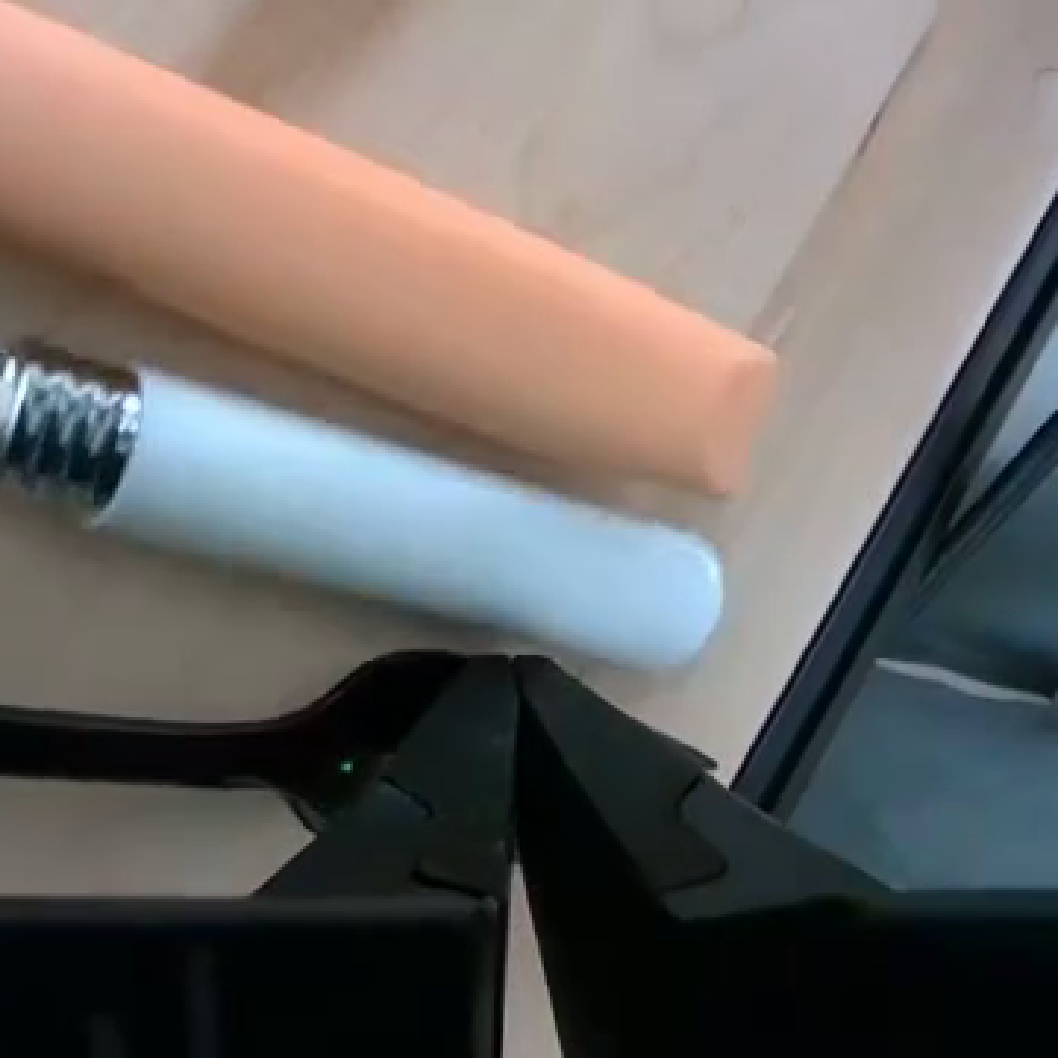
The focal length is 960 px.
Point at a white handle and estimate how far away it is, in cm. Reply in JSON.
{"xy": [260, 489], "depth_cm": 8.4}
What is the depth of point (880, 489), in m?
0.161
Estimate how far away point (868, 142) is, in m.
0.134
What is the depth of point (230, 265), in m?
0.076
